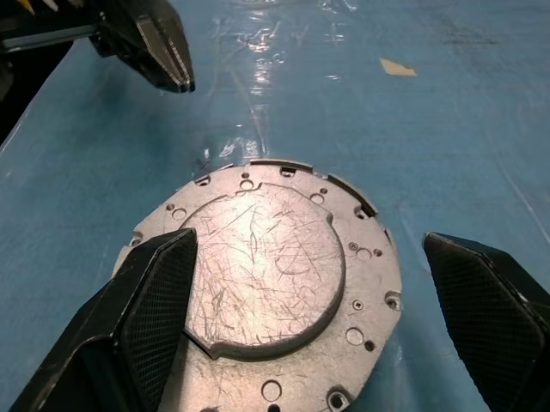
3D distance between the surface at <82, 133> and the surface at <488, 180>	25.1 centimeters.
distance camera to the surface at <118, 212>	17.7 centimeters.
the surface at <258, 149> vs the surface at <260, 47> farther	The surface at <260, 47>.
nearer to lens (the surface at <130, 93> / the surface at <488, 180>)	The surface at <488, 180>.
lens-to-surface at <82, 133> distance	21.9 centimeters.
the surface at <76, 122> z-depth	22.7 centimeters.
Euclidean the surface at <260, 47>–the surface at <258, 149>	13.8 centimeters.
